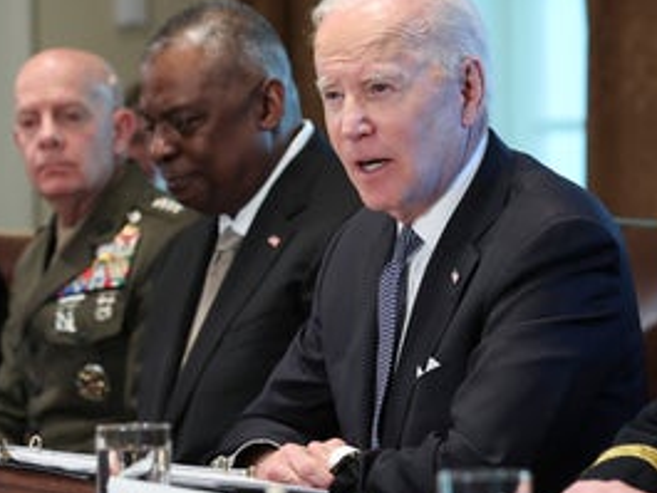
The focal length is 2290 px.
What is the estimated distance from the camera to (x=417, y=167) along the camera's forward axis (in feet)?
10.8

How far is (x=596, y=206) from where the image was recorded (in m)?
3.21

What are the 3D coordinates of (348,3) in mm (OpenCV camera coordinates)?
(29, -352, 3338)

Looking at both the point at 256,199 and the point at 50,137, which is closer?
the point at 256,199

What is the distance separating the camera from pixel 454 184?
3331 mm

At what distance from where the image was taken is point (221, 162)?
4063 mm

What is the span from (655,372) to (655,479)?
37.5 inches

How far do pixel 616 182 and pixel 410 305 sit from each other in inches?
90.3

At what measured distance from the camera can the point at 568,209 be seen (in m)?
3.15

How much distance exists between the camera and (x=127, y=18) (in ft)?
23.3

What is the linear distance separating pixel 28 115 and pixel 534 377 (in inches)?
88.5

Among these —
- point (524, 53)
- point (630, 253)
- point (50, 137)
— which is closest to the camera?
point (630, 253)

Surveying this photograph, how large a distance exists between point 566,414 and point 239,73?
1276 mm

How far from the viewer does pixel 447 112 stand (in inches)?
130

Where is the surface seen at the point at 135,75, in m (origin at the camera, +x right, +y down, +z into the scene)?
(-0.60, -0.53, 7.07)

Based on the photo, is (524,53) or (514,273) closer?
(514,273)

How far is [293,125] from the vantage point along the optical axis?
4.16 metres

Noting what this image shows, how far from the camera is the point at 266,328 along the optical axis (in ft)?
12.8

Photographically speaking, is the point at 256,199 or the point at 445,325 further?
the point at 256,199

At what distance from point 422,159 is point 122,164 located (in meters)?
1.77

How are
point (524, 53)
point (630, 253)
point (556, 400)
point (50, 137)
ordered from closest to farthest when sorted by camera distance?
point (556, 400), point (630, 253), point (50, 137), point (524, 53)

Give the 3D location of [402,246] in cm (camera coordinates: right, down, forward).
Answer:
(11, 0, 336)

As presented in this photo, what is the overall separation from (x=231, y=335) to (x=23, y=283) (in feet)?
3.57
